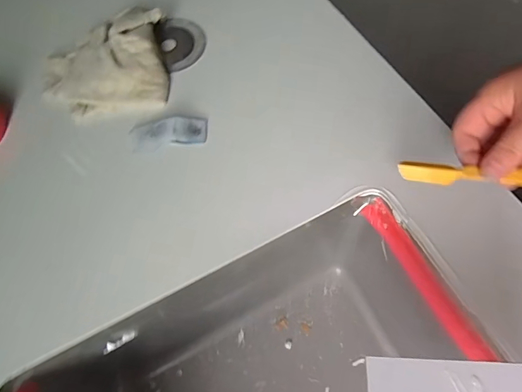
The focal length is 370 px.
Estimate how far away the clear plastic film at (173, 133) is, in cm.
41.3
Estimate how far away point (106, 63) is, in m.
0.419
